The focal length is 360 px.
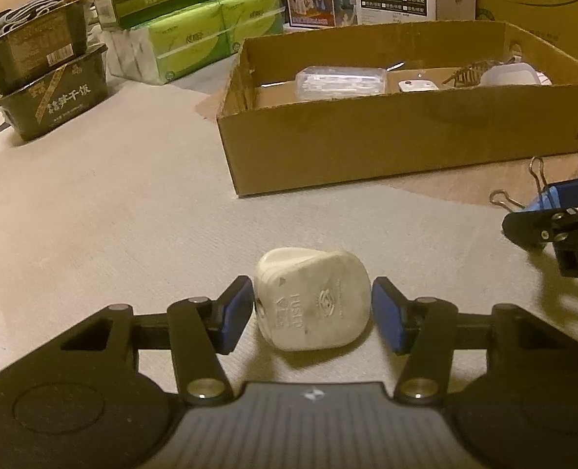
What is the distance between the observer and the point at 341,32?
36.2 centimetres

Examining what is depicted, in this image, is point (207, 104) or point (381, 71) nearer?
point (381, 71)

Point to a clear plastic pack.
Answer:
(340, 81)

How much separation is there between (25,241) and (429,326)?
323mm

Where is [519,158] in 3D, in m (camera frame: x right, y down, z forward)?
(0.183, -0.057, 0.243)

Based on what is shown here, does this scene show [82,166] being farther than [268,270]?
Yes

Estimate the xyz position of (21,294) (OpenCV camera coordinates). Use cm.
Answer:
(-20.0, 5.1, 21.7)

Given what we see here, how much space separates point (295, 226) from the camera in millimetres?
232

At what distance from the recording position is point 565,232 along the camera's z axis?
0.132 m

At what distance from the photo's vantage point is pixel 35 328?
194mm

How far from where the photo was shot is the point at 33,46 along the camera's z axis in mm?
371

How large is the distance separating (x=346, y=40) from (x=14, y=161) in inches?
18.57

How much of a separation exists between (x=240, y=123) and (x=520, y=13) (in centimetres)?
46.7

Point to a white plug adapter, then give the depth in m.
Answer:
(314, 305), 0.144 m

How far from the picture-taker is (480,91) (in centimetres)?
20.1

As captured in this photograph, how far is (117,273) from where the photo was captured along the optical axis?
0.223 m

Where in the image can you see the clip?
(541,198)

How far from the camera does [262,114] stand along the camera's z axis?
214 mm

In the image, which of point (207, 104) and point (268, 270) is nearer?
point (268, 270)

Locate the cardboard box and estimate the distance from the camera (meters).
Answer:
(421,144), 0.232 meters

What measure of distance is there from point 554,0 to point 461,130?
36.2cm
